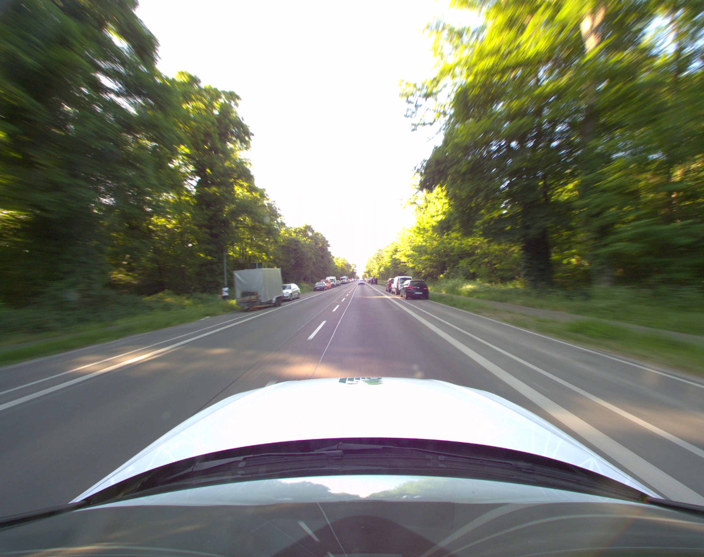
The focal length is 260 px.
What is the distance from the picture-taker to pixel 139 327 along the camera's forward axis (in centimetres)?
1009

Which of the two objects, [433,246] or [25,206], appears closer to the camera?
[25,206]

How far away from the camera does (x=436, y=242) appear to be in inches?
1492

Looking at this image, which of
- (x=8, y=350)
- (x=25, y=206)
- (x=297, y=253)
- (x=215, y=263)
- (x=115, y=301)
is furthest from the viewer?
(x=297, y=253)

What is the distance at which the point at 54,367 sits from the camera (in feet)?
18.3

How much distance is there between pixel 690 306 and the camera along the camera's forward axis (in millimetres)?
7921

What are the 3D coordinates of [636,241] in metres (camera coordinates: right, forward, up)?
(9.82, 9.26, 1.21)

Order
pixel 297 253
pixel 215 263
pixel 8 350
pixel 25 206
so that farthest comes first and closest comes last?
pixel 297 253 > pixel 215 263 > pixel 25 206 > pixel 8 350

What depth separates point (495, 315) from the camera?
426 inches

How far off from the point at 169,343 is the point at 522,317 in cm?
1164

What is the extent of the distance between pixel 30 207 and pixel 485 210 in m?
20.1

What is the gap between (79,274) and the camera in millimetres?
12431

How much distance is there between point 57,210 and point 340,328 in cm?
1172

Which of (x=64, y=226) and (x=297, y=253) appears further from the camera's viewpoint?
(x=297, y=253)

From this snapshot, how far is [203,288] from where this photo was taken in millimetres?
23984

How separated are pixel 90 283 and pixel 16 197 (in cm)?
474

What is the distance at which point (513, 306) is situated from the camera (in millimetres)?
13817

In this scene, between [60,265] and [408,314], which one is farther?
[60,265]

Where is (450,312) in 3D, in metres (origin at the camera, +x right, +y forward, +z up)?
(4.08, 11.51, -1.54)

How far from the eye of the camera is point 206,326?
10.1m

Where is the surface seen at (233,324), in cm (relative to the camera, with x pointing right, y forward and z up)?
(-477, 1016, -180)

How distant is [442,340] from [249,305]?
11.9 m

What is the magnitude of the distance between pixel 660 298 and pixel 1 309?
2408cm
